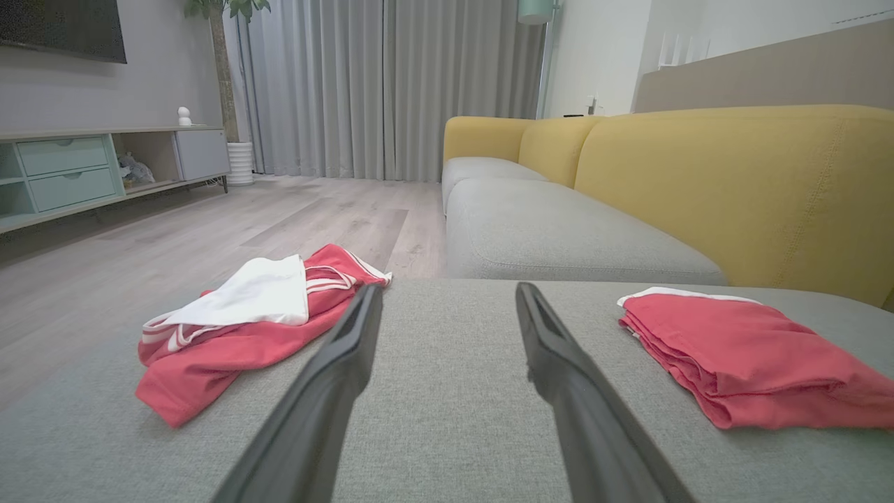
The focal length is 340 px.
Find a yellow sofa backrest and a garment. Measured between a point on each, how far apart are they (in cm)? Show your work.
Yellow sofa backrest: at (762, 180), depth ≈ 68.0 cm
Garment: at (228, 334), depth ≈ 29.8 cm
Gap in the image plane ≈ 87.6 cm
Depth gap = 68.0 − 29.8 = 38.2 cm
Straight-line distance = √(gap in the image plane² + depth gap²) = √(87.6² + 38.2²) = 95.6 cm
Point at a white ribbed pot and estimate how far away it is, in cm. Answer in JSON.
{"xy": [240, 177], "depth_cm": 287.9}
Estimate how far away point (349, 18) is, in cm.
312.6
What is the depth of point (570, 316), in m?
0.379
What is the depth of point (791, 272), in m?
0.641
